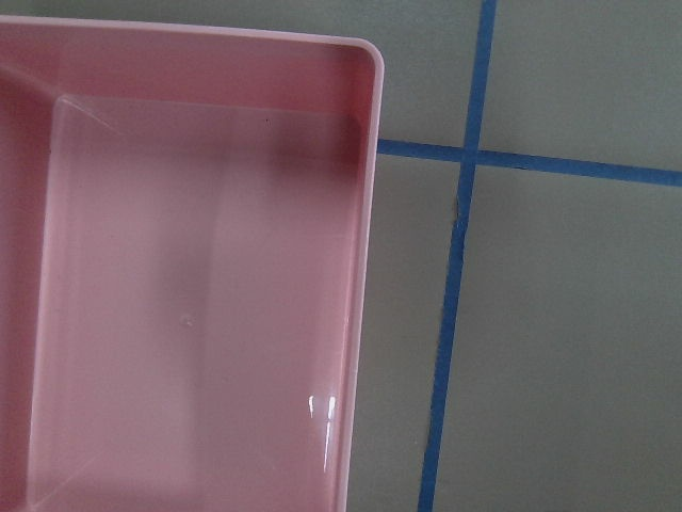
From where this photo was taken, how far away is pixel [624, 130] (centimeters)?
33.6cm from the camera.

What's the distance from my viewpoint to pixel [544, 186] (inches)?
Roughly 13.4in from the viewpoint.

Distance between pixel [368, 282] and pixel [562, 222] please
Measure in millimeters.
approx 140mm

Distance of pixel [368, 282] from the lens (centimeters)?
Looks like 34.5cm.

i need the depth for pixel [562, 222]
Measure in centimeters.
Depth: 33.9cm.

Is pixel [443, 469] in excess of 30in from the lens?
No

